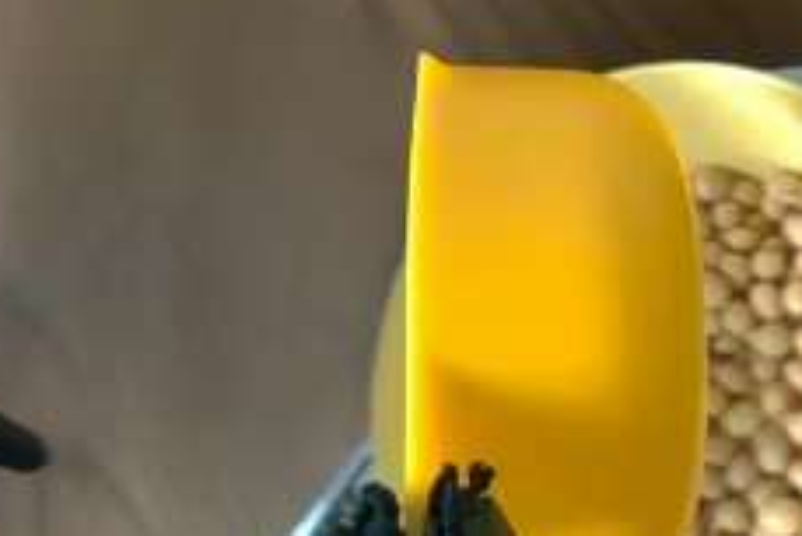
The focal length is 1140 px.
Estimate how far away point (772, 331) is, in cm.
21.2
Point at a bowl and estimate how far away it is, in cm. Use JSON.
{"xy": [751, 124], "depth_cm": 20.2}
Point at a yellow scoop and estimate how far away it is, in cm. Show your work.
Location: (555, 303)
Edges: (403, 318), (702, 354)
Apparent span = √((702 - 403)² + (354 - 318)²) = 301 px
Physical span ≈ 3.1 cm
Depth = focal length · physical span / apparent span = 1140 · 3.1 / 301 = 11.7 cm
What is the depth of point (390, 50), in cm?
36.3
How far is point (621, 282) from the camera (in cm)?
11.1
